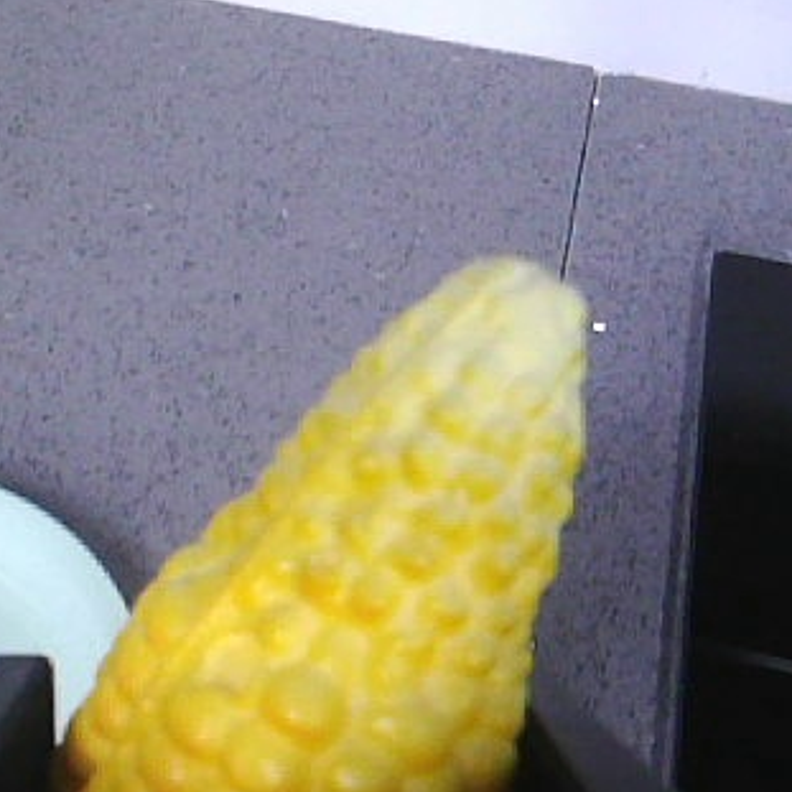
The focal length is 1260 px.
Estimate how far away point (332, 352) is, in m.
0.52
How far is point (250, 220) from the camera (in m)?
0.56
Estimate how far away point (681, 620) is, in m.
0.45
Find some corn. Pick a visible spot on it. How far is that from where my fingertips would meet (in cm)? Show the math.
Where the fingertips would meet: pixel (267, 751), depth ≈ 12.0 cm
Corn: pixel (283, 767), depth ≈ 9.4 cm
Forward = object depth - fingertip depth = 9.4 - 12.0 = -2.6 cm
Right of the fingertips ≈ 0.1 cm
Down from the fingertips ≈ -0.5 cm
Straight-line distance = sqrt(forward^2 + right^2 + down^2) = sqrt((-2.6)^2 + 0.1^2 + (-0.5)^2) = 2.6 cm
